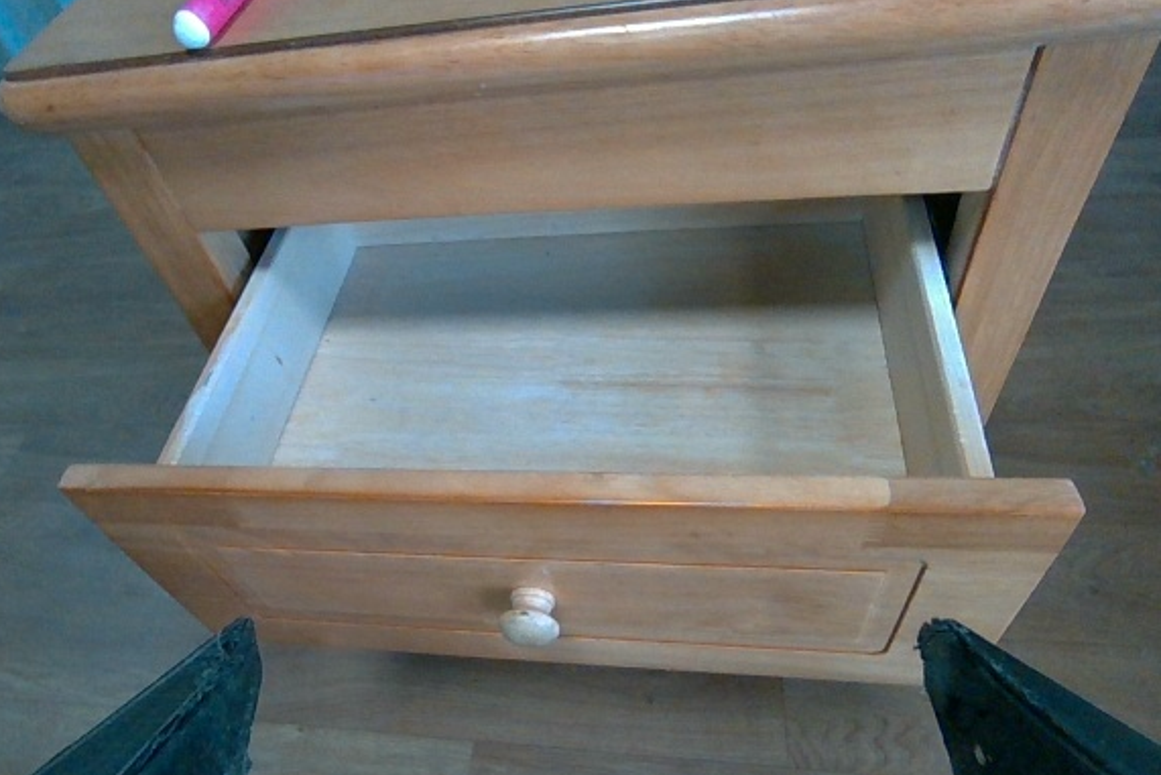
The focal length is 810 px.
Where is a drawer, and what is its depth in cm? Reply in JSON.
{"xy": [468, 491], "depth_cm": 28.2}
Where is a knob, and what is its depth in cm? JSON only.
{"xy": [531, 615], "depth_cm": 31.9}
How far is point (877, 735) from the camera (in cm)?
59.7
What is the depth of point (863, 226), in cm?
48.2
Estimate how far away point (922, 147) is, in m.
0.321
